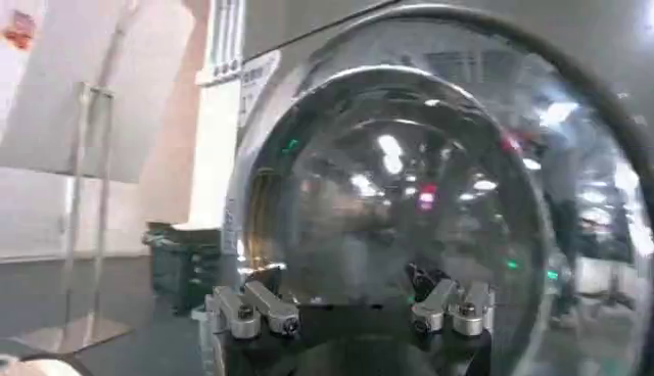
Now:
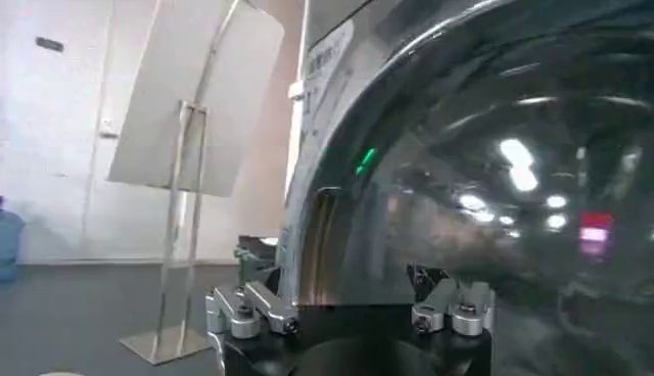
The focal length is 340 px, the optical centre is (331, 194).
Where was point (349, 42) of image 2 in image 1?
[278, 67]
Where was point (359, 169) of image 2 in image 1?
[287, 158]
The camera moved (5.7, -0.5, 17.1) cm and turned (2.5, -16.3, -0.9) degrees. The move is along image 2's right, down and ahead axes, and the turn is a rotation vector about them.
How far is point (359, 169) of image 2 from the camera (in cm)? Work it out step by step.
Match in image 1: (287, 158)
Lens distortion: small
With the camera's turn undone = (287, 158) rotated by (-2.5, 16.3, 0.9) degrees = (385, 173)
Disparity in x = 385 − 359 = 26 px
Pixels from centre = 385 − 331 = 54 px
Depth = (focal length × move right − pixels from centre × move ahead) / disparity = (340 × 5.7 − 54 × 17.1) / 26 = (1938 − 923.4) / 26 = 1014.6 / 26 = 39.0 cm
